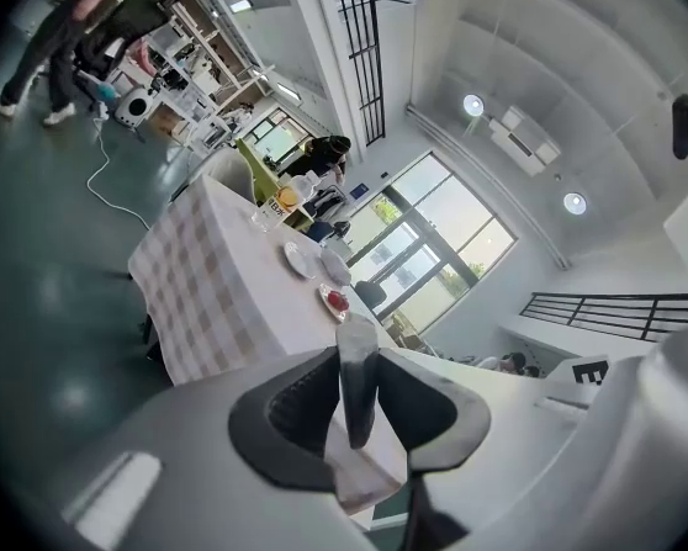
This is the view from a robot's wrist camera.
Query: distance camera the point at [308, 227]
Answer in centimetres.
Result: ~266 centimetres.
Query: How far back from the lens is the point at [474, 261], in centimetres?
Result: ~396 centimetres.
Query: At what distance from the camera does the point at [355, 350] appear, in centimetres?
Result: ~10 centimetres.
